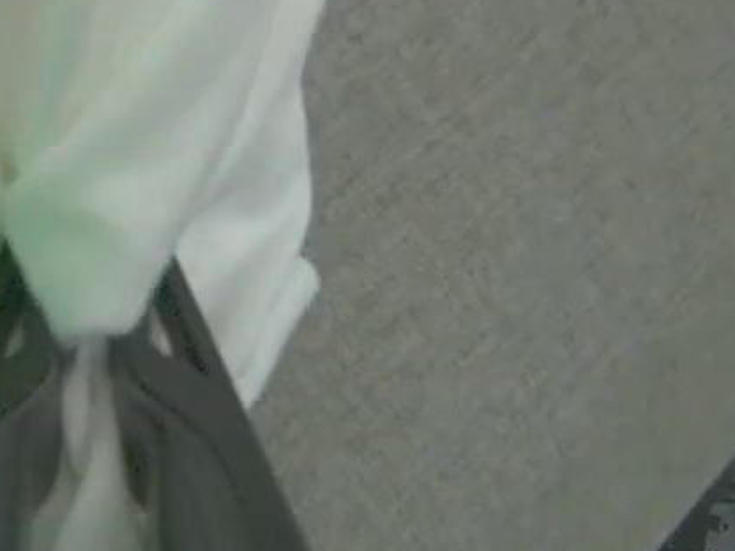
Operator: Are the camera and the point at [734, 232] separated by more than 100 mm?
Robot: yes
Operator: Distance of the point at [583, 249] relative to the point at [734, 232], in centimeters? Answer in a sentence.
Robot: The point at [583, 249] lies at a distance from the point at [734, 232] of about 3.5 cm.
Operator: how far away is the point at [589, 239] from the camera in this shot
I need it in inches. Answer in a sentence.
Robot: The point at [589, 239] appears at a camera distance of 5.8 in.
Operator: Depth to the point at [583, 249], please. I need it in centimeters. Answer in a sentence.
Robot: From the lens, the point at [583, 249] is about 14.8 cm away.
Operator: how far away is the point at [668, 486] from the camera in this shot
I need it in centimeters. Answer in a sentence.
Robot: Seen from the camera, the point at [668, 486] lies at a depth of 16.4 cm.
